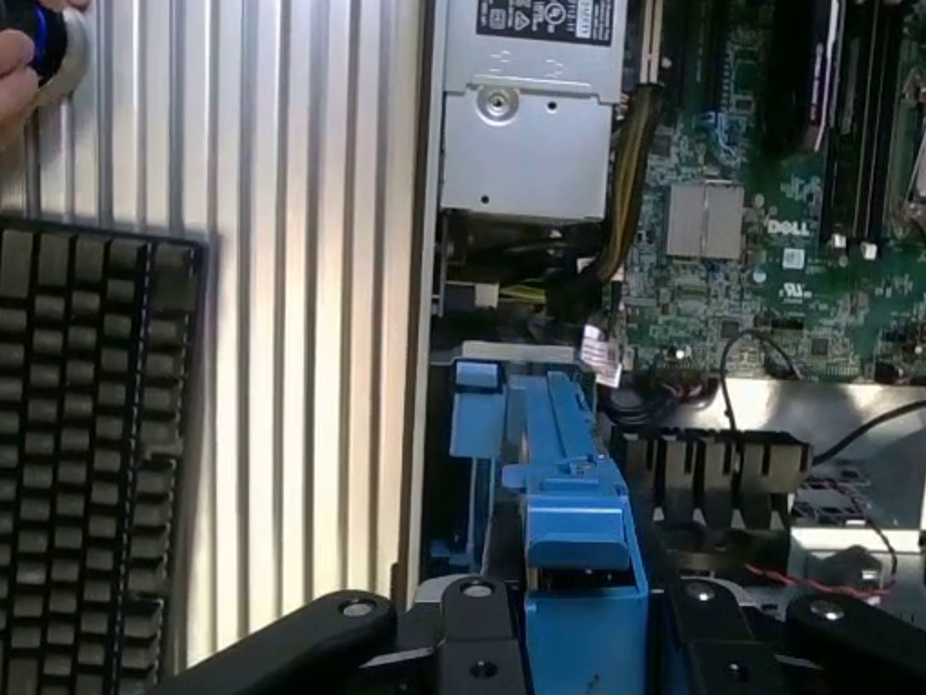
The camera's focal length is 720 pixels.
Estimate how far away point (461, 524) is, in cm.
32.9
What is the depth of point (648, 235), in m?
0.427
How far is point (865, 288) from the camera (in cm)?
44.1
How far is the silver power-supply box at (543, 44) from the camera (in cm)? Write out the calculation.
True span ≈ 6.6 cm
Endpoints: (446, 38), (623, 49)
Span in the image = √((623 - 446)² + (49 - 38)²) = 177 px
Distance from the camera = focal length × true span / span in the image = 720 × 6.6 / 177 = 26.8 cm
